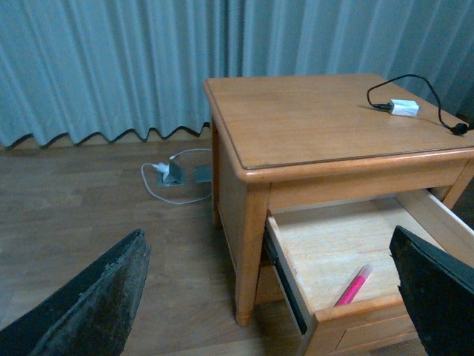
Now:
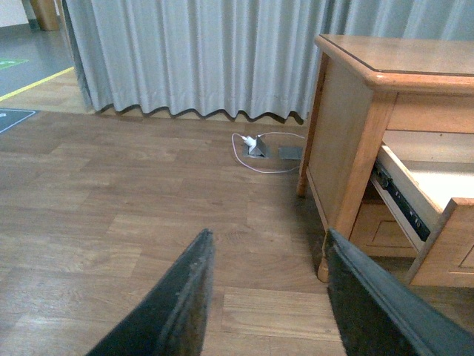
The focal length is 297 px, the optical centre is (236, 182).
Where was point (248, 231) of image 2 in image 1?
[166, 281]
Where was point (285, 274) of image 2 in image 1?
[205, 326]
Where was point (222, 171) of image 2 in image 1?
[135, 210]
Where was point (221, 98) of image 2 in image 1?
[128, 117]
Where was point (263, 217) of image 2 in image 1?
[181, 260]
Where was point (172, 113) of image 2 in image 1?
[74, 141]
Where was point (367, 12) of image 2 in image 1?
[262, 25]
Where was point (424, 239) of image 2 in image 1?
[303, 333]
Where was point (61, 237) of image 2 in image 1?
out of view
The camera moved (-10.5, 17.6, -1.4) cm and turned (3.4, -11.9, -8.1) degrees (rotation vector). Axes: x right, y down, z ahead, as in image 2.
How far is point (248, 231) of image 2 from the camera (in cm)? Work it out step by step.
Same point in image 1: (166, 281)
Lens distortion: small
With the camera's turn undone = (166, 281) rotated by (-3.4, 11.9, 8.1) degrees = (214, 291)
Parallax in y = 291 − 231 = 60 px
Pixels from centre = 291 − 182 = 109 px
Depth = (focal length × move down − pixels from centre × move ahead) ÷ parallax = (297 × 17.6 − 109 × (-1.4)) ÷ 60 = (5227.2 − (-152.6)) ÷ 60 = 5379.8 ÷ 60 = 89.7 cm
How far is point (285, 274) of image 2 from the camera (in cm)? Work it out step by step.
Same point in image 1: (205, 326)
Lens distortion: small
With the camera's turn undone = (205, 326) rotated by (-3.4, 11.9, 8.1) degrees = (245, 346)
Parallax in y = 346 − 274 = 72 px
Pixels from centre = 346 − 182 = 164 px
Depth = (focal length × move down − pixels from centre × move ahead) ÷ parallax = (297 × 17.6 − 164 × (-1.4)) ÷ 72 = (5227.2 − (-229.6)) ÷ 72 = 5456.8 ÷ 72 = 75.8 cm
